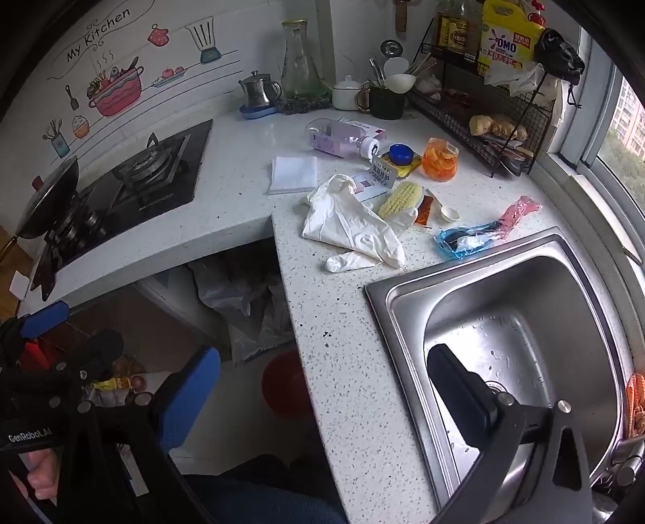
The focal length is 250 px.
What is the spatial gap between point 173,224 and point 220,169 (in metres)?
0.149

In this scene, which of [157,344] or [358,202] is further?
[157,344]

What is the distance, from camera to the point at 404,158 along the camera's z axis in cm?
35.7

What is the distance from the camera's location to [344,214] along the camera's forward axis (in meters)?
0.309

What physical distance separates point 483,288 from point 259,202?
1.154 feet

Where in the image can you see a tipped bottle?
(343, 139)

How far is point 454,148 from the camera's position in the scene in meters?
0.322

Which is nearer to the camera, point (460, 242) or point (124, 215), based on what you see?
point (460, 242)

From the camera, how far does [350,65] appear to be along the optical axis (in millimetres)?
462

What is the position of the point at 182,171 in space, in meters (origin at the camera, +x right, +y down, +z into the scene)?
(-0.301, -0.220, 0.427)

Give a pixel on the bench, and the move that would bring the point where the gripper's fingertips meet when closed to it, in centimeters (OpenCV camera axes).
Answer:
(347, 347), offset (2.2, 3.4, 10.4)

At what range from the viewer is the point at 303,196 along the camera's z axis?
352 millimetres

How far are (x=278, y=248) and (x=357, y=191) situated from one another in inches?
5.70

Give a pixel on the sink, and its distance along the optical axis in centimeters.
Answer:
(504, 347), 38.1 centimeters

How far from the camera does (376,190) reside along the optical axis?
1.123ft

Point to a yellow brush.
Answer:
(397, 204)

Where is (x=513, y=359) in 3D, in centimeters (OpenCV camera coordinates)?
(38.2, 17.0, 36.4)

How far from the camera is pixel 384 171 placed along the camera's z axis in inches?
13.34

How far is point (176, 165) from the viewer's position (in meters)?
0.443

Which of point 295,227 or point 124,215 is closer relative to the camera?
point 295,227

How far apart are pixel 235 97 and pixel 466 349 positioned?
88.9 cm

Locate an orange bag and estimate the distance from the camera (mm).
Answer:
[442,159], 318 mm

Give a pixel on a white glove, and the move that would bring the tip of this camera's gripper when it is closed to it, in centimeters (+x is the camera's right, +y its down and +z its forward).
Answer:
[351, 226], offset (3.3, -9.6, 16.6)
